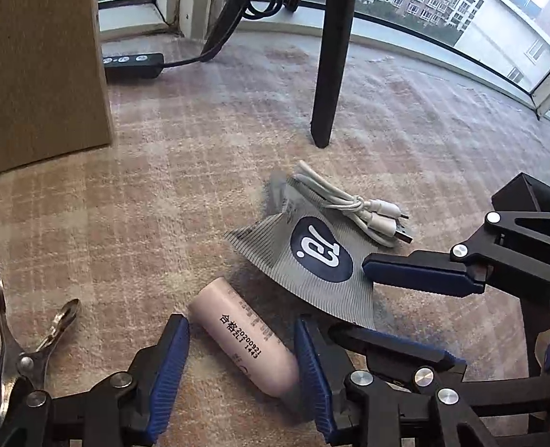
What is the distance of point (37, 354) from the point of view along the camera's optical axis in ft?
0.261

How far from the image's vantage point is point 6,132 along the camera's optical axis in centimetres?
10.8

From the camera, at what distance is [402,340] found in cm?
10.1

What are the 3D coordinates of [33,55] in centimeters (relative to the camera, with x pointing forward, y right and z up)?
(8.9, -10.9, 8.3)

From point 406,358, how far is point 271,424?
2.54 inches

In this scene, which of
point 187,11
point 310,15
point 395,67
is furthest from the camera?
point 395,67

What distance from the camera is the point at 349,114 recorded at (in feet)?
0.716

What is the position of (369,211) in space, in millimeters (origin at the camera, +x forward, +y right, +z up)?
(166, 54, 7)

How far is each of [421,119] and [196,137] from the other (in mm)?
211

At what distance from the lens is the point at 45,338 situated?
90mm

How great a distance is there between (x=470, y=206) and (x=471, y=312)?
95 mm

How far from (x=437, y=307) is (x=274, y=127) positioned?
15.4 centimetres

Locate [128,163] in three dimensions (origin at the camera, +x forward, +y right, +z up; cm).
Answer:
(14.9, -8.0, 3.5)

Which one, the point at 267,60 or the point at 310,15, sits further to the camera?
the point at 310,15

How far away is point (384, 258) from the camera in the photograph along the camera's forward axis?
13.5 centimetres

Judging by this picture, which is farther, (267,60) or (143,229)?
(267,60)

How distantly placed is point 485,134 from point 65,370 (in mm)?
452

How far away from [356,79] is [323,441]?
0.913 ft

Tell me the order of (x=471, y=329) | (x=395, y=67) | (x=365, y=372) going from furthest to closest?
(x=395, y=67) → (x=471, y=329) → (x=365, y=372)

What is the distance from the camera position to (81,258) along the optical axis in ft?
0.392

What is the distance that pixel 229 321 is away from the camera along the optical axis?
0.109 metres

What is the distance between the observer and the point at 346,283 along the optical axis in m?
0.135
